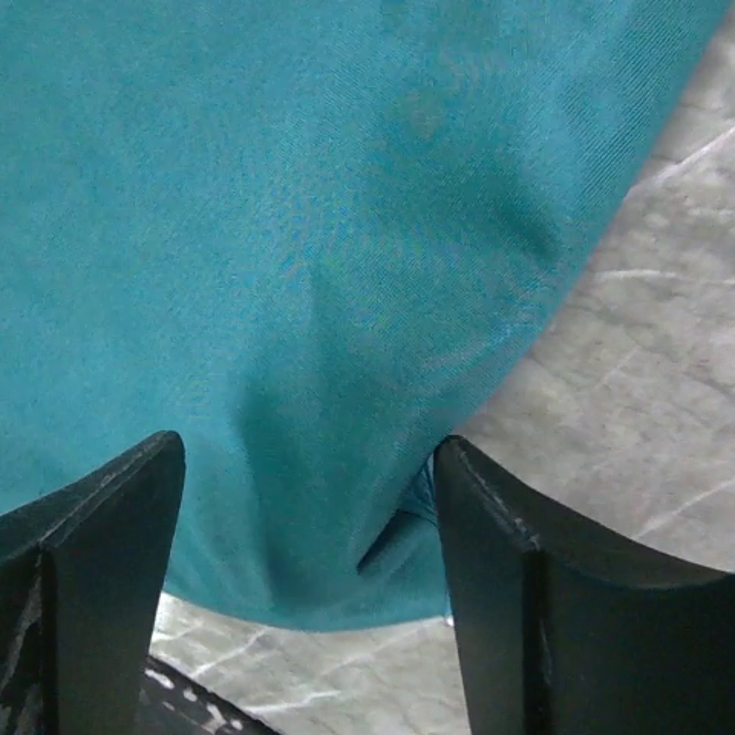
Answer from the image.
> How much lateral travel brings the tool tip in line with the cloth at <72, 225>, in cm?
6 cm left
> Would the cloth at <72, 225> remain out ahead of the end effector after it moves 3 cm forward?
yes
